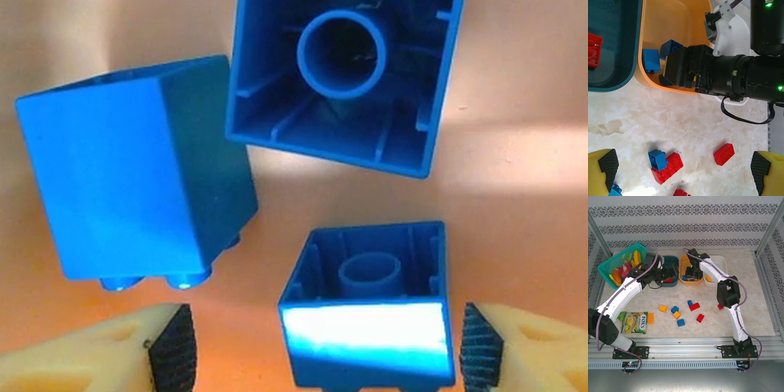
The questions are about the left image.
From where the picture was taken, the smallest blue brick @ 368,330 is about ten centimetres away.
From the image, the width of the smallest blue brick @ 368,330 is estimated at three centimetres.
